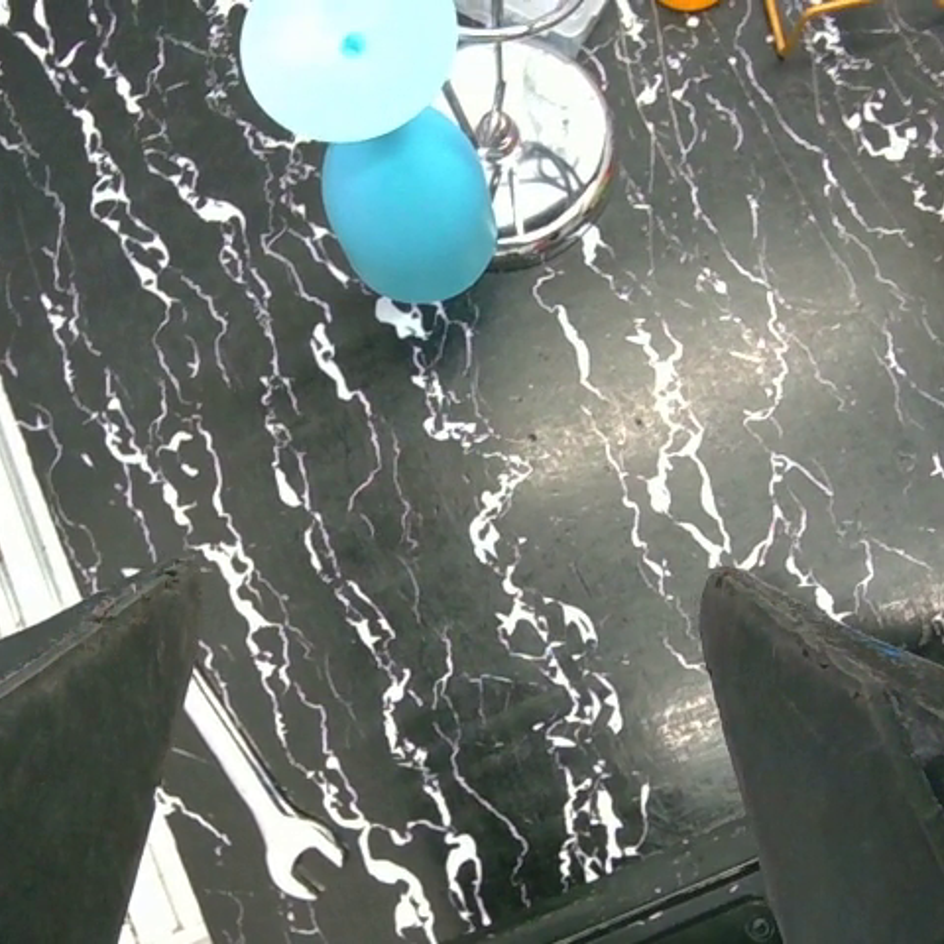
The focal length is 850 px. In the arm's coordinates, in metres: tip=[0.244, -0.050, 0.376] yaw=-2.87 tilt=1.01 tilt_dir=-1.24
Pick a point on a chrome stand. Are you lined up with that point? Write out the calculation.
Chrome stand: at (541, 128)
Going straight down, the gripper lands at: (506, 591)
Gap right in the picture ~ 0.023 m
Gap up in the picture ~ 0.279 m
Picture right, in the arm's axes = (cos(yaw), sin(yaw)) = (cos(-2.87), sin(-2.87)) = (-0.963, -0.268)
Picture up, in the arm's axes = (-sin(yaw), cos(yaw)) = (0.268, -0.963)
Move = gap right * picture right + gap up * picture up = 0.023 * (-0.963, -0.268) + 0.279 * (0.268, -0.963) = (0.053, -0.275) m
New position = tip + move = (0.244, -0.050) + (0.053, -0.275) = (0.297, -0.325) m
Length of the move = sqrt(0.053**2 + (-0.275)**2) = 0.280 m
Lined up (within 0.02 m)? 0.280 >= 0.02, so no
